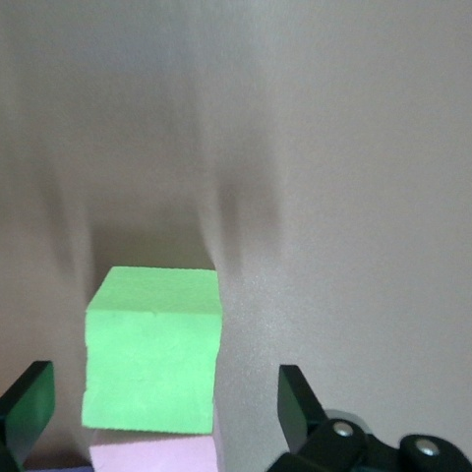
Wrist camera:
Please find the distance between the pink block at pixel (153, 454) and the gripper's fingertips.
0.036 m.
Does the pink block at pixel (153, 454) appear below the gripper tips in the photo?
Yes.
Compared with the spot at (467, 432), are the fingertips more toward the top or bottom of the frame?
Top.
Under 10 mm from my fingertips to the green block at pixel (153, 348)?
No.
